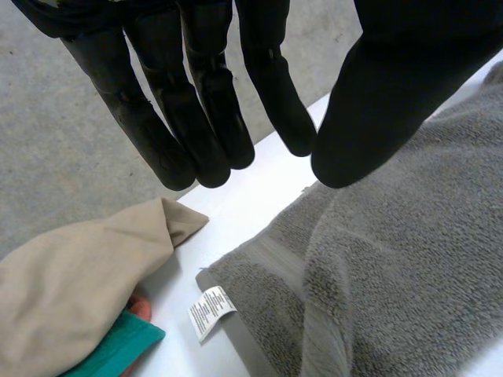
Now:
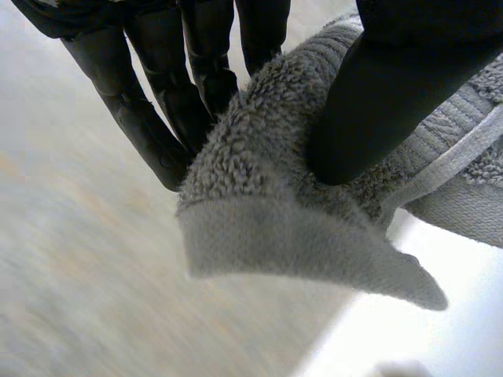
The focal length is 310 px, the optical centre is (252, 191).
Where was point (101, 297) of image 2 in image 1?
out of view
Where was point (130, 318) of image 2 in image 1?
out of view
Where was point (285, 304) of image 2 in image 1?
[132, 177]
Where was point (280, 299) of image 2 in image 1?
[128, 172]
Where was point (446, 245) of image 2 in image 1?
[266, 155]
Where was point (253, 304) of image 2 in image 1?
[102, 169]
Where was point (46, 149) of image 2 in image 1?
out of view
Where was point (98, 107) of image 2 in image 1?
out of view
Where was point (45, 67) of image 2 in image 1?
out of view
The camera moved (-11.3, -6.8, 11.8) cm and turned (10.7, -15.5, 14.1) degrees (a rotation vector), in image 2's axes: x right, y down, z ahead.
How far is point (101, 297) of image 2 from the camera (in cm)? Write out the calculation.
Same point in image 1: out of view, so can't triangulate
Depth ≈ 47.8 cm
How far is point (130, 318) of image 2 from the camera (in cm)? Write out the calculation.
Same point in image 1: out of view, so can't triangulate
Depth ≈ 48.3 cm
